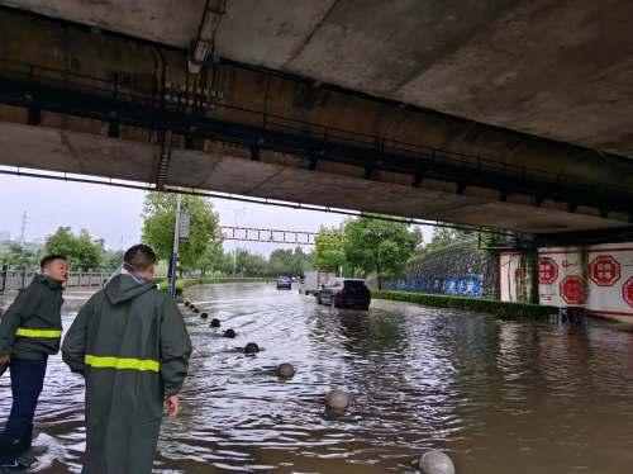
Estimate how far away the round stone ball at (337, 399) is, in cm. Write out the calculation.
Opposite edges: (325, 399), (350, 399)
Real size ≈ 35.3 cm
Size in pixels = 350 - 325 = 25 px
Focal length ≈ 430 px
Distance = focal length × real size / size in pixels = 430 × 35.3 / 25 = 607.2 cm
